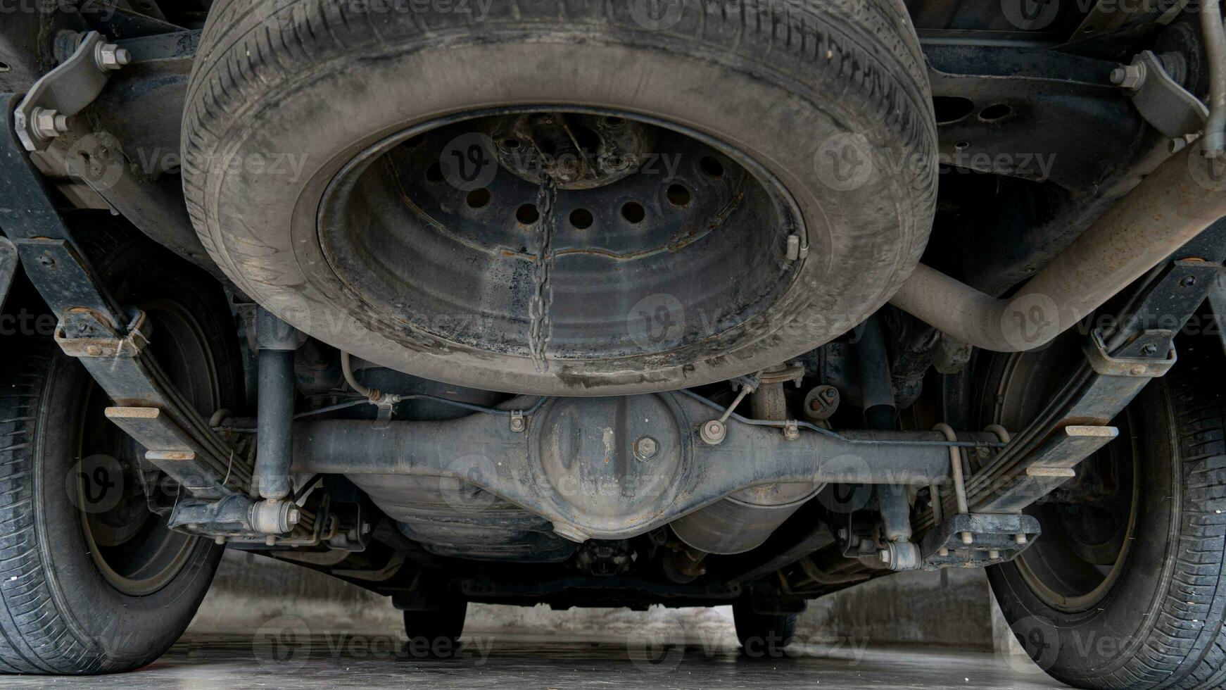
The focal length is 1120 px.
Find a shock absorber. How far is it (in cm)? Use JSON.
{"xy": [274, 422], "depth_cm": 140.3}
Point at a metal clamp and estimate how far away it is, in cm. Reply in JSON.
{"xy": [66, 91], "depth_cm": 109.0}
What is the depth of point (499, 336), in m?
1.287
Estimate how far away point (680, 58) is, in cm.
87.3
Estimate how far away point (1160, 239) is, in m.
1.097
